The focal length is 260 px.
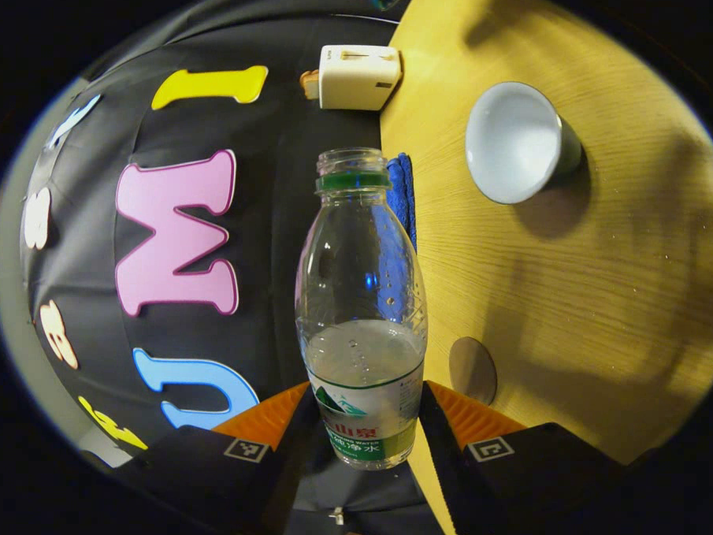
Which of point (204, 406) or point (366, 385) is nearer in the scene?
point (366, 385)

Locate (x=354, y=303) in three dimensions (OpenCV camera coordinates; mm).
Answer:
(-1, 15, 93)

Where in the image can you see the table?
[612, 296]

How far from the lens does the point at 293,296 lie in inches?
18.83

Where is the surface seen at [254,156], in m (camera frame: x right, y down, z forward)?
(-0.205, -0.247, 0.430)

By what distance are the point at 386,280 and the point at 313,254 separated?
30 millimetres

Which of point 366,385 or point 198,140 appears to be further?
point 198,140

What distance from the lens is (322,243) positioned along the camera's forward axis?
0.314 ft

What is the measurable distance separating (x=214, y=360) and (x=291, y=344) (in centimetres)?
17.3

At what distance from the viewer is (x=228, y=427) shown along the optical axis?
76mm

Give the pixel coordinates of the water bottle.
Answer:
[361,313]

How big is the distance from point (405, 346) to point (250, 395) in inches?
20.13

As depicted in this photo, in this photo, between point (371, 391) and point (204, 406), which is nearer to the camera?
point (371, 391)

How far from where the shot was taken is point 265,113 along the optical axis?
421 millimetres

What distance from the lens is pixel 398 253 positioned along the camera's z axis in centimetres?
9.7

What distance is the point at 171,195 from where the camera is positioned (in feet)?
1.241

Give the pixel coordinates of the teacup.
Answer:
[518,143]

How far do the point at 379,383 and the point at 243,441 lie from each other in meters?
0.063

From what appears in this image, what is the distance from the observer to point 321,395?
0.103m

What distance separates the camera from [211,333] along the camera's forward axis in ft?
1.397
